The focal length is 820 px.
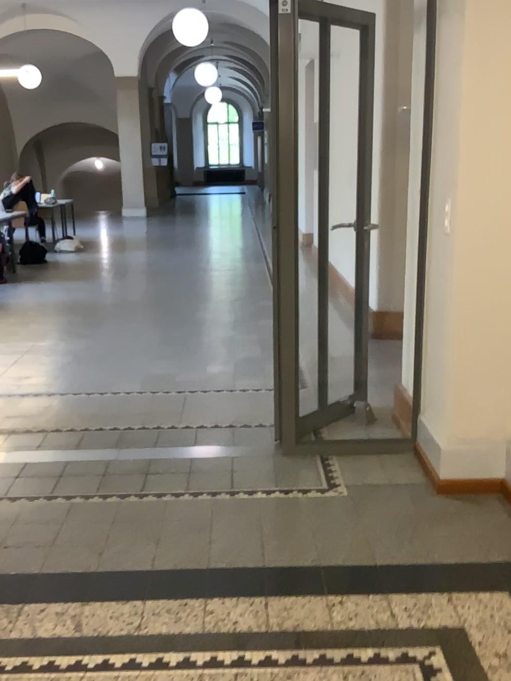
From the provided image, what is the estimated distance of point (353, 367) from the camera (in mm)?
4091

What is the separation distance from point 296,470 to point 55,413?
1.53 meters

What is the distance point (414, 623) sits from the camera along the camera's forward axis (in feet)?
8.32

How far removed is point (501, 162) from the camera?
3.23m

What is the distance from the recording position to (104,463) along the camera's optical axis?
3883 millimetres

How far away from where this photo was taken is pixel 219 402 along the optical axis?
472 cm

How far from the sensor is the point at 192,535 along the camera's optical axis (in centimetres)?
314

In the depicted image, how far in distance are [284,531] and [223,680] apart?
0.94 m

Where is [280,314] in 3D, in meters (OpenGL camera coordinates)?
(0.12, 0.12, -3.87)

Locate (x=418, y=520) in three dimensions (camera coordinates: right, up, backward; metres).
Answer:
(0.64, -0.71, -3.23)

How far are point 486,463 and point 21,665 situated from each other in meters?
2.09

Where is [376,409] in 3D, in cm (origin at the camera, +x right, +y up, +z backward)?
(66, -38, -450)

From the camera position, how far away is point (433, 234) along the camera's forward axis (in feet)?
12.0

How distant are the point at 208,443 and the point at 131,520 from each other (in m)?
0.89

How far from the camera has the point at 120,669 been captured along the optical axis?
2.32 metres

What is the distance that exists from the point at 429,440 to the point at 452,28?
5.76 feet

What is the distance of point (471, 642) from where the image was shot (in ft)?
7.96

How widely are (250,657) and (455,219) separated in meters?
1.91
